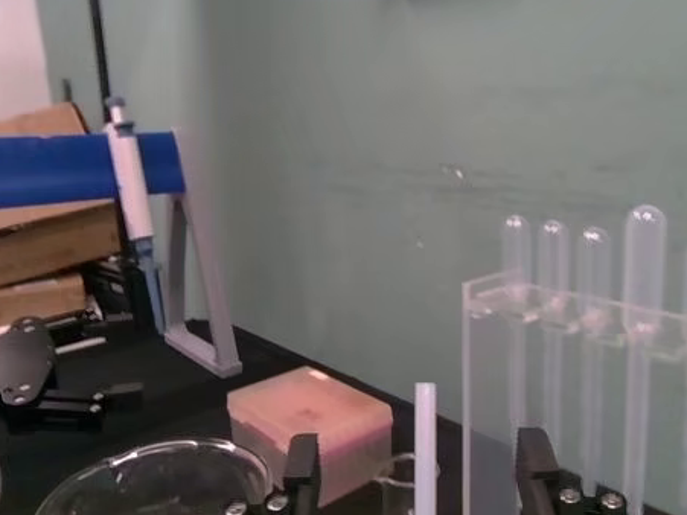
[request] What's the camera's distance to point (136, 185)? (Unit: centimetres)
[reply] 61.3 cm
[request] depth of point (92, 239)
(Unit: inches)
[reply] 73.0 in
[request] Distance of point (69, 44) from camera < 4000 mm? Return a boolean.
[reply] True
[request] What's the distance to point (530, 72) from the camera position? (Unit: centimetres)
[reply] 70.9 cm
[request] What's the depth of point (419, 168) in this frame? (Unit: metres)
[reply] 0.888 m
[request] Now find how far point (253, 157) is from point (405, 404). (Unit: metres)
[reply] 0.810 m
